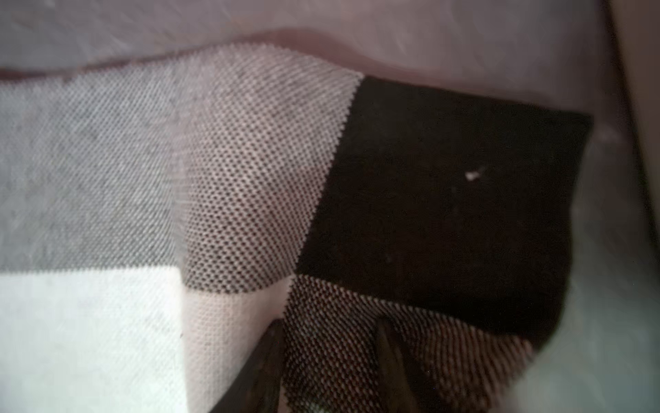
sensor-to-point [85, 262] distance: 99mm
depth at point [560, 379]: 94mm
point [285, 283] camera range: 92mm
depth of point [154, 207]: 95mm
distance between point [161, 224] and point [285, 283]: 56mm
